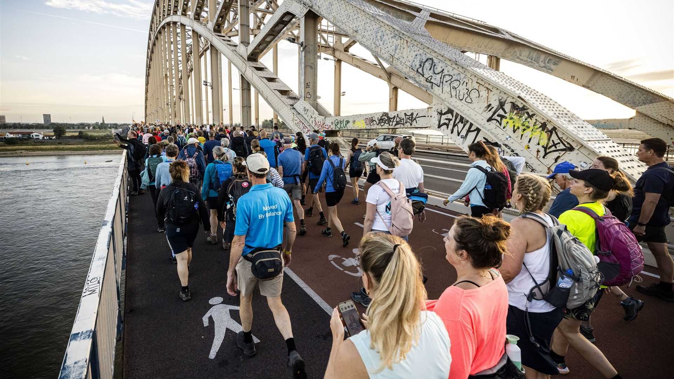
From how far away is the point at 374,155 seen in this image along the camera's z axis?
7.65m

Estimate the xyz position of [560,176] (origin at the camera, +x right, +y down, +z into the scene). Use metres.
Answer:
(2.85, -0.16, 4.17)

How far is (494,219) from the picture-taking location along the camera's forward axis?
192 centimetres

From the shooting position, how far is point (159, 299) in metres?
4.54

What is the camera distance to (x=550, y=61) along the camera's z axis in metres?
16.4

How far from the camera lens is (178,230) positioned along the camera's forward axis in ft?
14.3

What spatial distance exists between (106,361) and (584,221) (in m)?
4.16

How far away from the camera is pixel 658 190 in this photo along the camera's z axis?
4.08m

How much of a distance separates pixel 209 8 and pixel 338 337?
28.7 meters

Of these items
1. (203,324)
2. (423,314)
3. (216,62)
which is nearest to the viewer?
(423,314)

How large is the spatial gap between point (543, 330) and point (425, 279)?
8.00 feet

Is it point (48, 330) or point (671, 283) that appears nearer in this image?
point (671, 283)

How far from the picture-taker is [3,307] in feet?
19.6

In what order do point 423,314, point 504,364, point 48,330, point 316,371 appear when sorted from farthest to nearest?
point 48,330
point 316,371
point 504,364
point 423,314

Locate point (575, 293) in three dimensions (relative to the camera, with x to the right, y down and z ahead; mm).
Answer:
(1655, 723, 2270)

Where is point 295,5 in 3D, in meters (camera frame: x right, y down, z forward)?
(-1.88, -8.28, 14.67)

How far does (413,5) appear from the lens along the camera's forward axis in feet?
49.8

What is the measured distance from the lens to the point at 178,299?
4.52 m

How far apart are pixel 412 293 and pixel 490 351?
75 centimetres

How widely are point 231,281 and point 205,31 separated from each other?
2447 centimetres

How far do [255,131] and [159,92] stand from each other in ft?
199

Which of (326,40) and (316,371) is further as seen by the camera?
(326,40)

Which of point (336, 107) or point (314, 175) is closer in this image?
point (314, 175)
